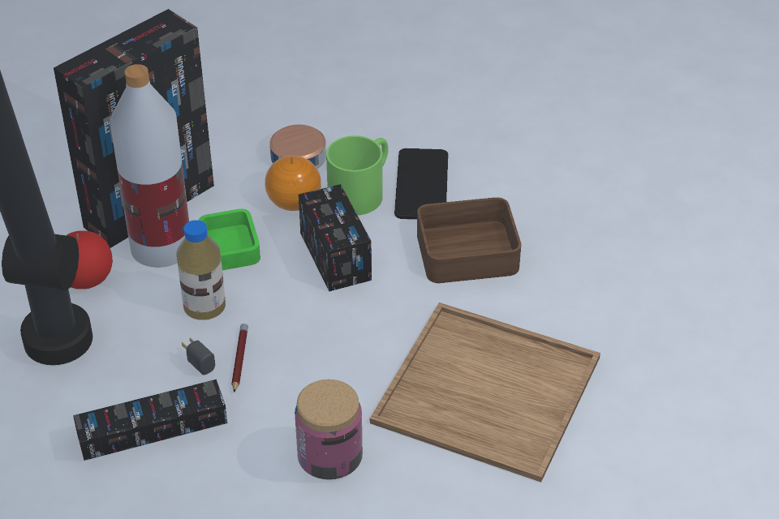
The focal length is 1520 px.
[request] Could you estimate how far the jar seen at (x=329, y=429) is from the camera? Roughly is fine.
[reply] 180 centimetres
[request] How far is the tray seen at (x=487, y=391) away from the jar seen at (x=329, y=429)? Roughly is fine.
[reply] 26 centimetres
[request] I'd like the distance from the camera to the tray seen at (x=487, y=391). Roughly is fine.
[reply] 197 centimetres
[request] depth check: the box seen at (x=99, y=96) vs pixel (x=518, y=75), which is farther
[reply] Pixel (x=518, y=75)
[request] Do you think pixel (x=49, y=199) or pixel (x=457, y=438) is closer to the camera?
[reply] Pixel (x=457, y=438)
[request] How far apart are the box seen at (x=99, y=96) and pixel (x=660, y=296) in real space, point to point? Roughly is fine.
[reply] 81 centimetres
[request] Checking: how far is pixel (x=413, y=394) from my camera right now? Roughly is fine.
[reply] 197 centimetres
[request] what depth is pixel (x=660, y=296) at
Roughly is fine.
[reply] 211 centimetres
